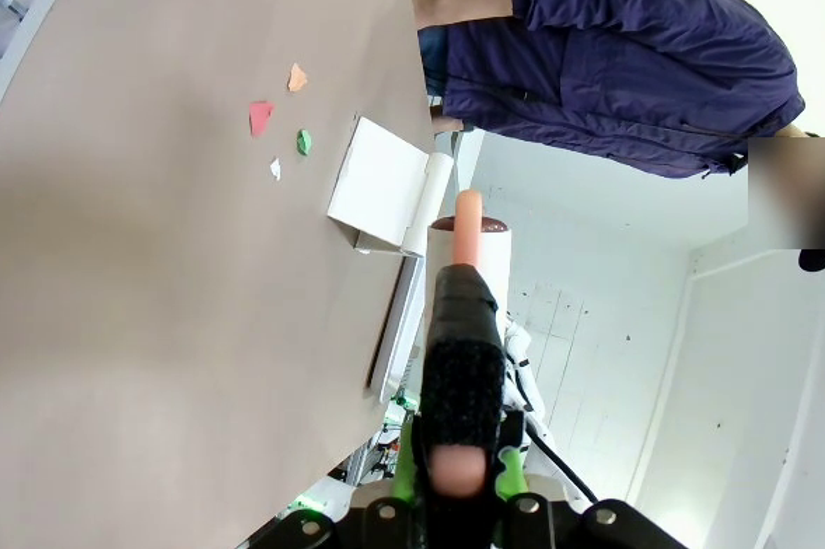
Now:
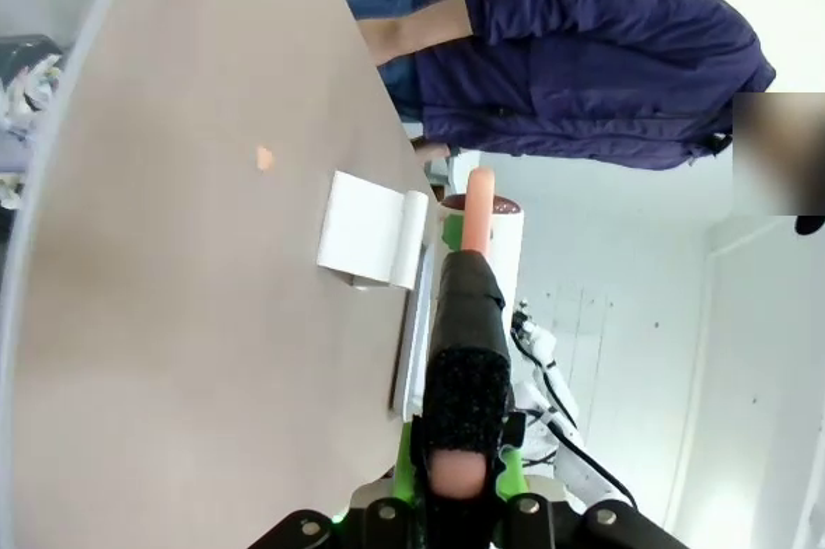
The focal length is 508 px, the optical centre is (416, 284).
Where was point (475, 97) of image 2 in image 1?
[502, 77]
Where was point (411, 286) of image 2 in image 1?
[421, 254]
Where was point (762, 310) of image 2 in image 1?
[737, 338]
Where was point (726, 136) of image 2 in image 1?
[743, 157]
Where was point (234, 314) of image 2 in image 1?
[239, 255]
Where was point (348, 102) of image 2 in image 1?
[383, 52]
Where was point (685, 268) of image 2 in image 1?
[665, 286]
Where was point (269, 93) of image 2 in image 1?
[314, 16]
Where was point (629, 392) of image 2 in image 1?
[593, 402]
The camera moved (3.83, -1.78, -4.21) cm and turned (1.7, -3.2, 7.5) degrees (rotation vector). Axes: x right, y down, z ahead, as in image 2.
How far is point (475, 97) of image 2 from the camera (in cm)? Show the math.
Match in image 1: (502, 77)
Lens distortion: too large to triangulate
Estimated depth ≈ 80.8 cm
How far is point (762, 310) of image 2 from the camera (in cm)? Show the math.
Match in image 1: (737, 338)
Lens distortion: too large to triangulate
Estimated depth ≈ 260.8 cm
